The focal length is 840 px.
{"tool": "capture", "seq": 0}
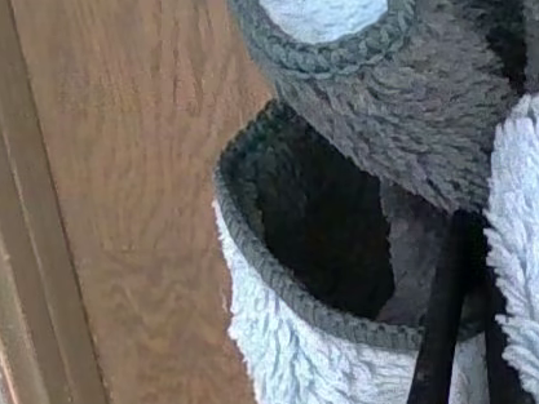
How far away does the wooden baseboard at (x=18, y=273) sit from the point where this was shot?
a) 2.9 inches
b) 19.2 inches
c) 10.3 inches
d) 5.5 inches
b
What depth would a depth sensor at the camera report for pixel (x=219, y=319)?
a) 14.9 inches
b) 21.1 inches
b
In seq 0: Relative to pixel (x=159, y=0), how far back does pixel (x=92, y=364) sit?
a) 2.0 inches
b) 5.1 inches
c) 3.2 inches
c
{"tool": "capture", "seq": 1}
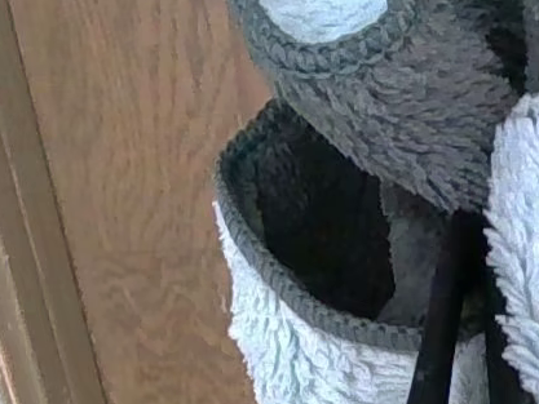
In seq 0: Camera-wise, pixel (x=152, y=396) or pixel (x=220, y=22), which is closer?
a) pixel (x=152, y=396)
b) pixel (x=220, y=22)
b
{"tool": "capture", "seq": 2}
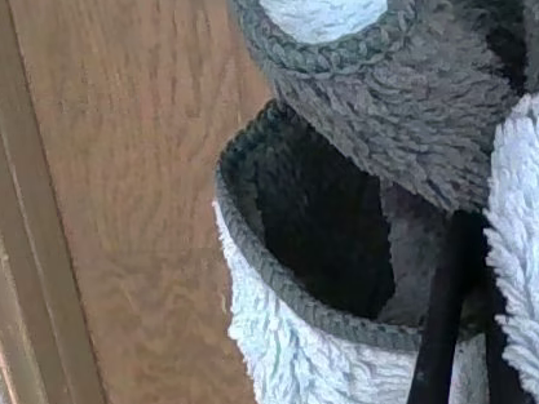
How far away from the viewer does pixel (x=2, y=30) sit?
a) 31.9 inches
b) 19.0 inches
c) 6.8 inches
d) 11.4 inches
b
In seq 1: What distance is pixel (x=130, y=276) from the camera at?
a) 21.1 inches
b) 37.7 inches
a
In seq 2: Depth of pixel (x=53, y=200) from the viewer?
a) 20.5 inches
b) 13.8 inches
a
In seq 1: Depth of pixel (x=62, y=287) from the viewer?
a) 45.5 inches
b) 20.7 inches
b
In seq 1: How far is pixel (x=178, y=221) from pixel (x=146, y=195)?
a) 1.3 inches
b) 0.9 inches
b
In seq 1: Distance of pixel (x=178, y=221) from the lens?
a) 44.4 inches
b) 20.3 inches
b
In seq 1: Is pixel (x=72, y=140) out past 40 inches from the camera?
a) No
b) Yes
a
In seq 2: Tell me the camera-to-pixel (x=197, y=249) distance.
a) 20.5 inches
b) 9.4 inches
a
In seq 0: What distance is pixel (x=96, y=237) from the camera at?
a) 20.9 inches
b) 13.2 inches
a
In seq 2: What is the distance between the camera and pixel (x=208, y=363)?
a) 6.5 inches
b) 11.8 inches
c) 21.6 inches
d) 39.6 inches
c
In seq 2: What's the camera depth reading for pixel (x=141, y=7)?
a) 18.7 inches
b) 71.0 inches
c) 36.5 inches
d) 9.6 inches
a
